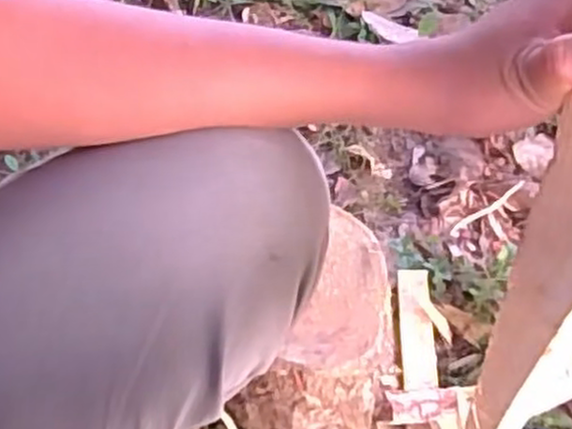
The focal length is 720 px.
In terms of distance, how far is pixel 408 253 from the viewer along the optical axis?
901 millimetres

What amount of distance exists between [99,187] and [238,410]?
41.1 centimetres

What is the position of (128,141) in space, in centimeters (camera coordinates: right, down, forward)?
(-8.6, -4.0, 38.5)

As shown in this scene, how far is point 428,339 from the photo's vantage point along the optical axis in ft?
2.878

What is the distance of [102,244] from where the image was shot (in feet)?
1.213

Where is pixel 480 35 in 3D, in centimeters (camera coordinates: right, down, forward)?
(9.3, -8.7, 34.7)

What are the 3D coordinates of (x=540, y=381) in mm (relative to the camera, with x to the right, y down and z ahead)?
(273, 176, 841)

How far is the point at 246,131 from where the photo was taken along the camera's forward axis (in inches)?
15.11

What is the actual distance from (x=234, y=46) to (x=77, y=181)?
11.3 cm

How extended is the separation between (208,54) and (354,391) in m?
0.449

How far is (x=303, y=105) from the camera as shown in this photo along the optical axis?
1.213 feet

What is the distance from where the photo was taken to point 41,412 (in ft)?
1.244

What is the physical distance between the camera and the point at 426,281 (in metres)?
0.922

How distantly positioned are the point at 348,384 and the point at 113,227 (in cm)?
40.3

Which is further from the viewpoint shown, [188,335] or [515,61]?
[188,335]

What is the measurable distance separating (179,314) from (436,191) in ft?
2.327

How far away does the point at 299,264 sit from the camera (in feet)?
1.270

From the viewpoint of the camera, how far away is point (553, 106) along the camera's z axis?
33.0cm

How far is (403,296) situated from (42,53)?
63.4 centimetres

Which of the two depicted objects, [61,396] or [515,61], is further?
[61,396]
